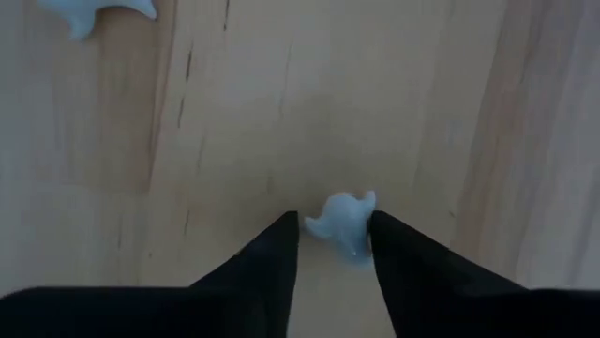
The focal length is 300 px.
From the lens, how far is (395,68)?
97 millimetres

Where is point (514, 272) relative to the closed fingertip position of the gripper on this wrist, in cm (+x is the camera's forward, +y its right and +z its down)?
(0.1, 6.7, 1.9)

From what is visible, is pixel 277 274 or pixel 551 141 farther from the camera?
pixel 551 141

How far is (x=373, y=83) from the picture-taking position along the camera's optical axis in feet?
0.320

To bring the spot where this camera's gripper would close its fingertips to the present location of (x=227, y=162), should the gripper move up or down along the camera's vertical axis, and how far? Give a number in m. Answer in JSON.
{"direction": "up", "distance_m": 0.021}

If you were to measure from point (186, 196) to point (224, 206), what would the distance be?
0.013 meters

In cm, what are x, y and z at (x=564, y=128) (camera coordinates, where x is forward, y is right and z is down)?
(10.4, 9.0, -1.4)

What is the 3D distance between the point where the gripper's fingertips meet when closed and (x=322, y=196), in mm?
12

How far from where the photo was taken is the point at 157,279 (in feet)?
0.338

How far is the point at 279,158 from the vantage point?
9.9 cm

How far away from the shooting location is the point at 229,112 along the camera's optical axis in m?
0.096

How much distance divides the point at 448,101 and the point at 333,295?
7.7 cm

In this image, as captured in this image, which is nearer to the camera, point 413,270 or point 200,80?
point 413,270

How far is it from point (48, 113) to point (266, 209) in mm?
74

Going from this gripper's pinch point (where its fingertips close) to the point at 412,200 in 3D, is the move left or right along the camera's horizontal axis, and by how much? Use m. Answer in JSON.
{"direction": "right", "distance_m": 0.027}

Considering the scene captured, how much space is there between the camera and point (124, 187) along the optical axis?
0.321 feet

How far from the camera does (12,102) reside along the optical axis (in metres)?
0.092

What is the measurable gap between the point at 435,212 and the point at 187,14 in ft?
0.336

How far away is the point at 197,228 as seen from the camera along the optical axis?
10.1cm

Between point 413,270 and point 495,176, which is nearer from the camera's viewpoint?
point 413,270

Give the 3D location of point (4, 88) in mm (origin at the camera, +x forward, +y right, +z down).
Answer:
(91, -90, -24)

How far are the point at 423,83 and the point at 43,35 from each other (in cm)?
11.7

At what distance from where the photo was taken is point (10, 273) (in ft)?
0.326

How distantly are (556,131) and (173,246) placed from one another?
0.445 ft

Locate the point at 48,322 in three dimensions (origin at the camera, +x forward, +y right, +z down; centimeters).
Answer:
(3.7, -3.1, 1.9)
